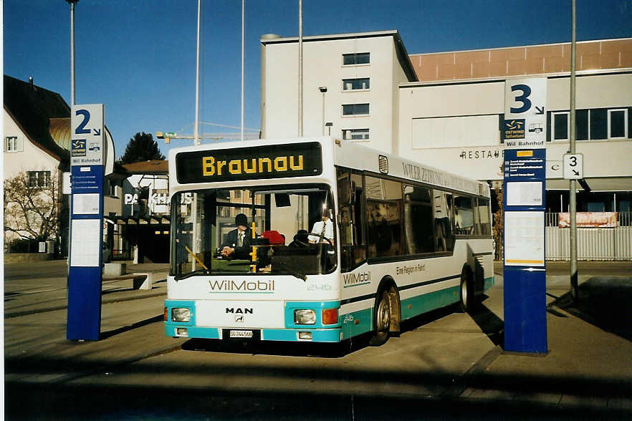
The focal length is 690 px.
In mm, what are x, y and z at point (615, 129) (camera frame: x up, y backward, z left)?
(4939, -41750, -18166)

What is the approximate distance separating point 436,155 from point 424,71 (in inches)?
1204

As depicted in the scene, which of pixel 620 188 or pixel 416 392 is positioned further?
pixel 620 188

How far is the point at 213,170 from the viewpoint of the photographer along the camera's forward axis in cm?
979

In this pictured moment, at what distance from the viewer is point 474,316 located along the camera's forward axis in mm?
15180

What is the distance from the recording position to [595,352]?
10109mm

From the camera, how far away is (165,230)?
2008 inches

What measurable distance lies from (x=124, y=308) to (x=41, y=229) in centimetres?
3356

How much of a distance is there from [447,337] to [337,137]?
4.37 m

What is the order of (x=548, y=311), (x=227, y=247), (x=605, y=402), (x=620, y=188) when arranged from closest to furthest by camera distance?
(x=605, y=402)
(x=227, y=247)
(x=548, y=311)
(x=620, y=188)

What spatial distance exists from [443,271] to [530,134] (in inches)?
178

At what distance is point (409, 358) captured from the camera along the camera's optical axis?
385 inches

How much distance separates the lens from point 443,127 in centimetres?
4400

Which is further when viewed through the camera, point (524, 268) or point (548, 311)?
point (548, 311)

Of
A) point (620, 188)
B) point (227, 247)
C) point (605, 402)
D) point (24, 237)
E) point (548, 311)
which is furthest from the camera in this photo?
point (24, 237)

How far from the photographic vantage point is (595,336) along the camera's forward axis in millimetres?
11609

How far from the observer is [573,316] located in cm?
1462

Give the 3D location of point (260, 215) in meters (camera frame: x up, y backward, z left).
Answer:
(-0.07, -10.11, 0.82)

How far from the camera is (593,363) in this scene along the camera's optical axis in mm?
9281

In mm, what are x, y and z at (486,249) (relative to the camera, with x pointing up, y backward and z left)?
(-1000, -17609, -4359)

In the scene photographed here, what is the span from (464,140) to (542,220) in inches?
1360

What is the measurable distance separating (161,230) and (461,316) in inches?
1519
